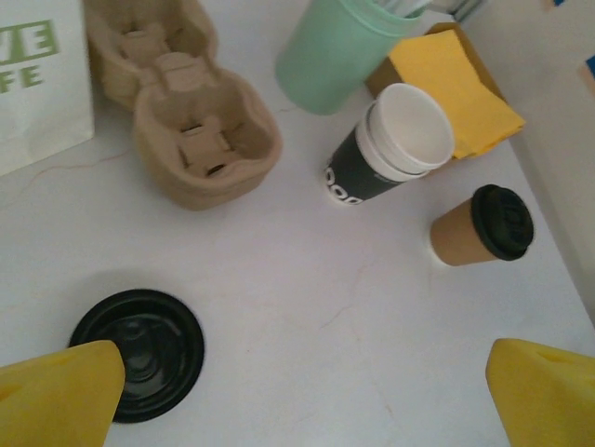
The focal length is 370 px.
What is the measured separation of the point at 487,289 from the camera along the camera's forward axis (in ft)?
1.63

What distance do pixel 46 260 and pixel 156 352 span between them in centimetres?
11.5

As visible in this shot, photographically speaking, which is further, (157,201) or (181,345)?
(157,201)

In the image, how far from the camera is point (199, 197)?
0.938ft

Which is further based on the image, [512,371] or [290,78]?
[290,78]

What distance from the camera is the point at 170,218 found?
0.34 meters

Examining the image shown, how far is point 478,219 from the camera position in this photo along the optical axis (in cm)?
39.2

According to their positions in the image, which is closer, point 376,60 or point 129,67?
point 129,67

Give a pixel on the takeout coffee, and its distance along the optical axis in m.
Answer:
(395, 144), 0.314 m

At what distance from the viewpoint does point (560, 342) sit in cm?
52.8

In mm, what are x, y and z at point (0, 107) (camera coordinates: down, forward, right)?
(-73, 231, -190)

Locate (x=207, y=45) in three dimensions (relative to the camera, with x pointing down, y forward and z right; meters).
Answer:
(-0.155, 0.318, -0.079)

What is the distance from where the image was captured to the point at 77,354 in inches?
3.25

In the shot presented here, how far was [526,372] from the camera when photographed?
0.08 m

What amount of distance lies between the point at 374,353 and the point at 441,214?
225mm

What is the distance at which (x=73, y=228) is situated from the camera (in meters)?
0.30

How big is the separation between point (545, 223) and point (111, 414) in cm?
70.3

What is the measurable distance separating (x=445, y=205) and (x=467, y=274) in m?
0.10
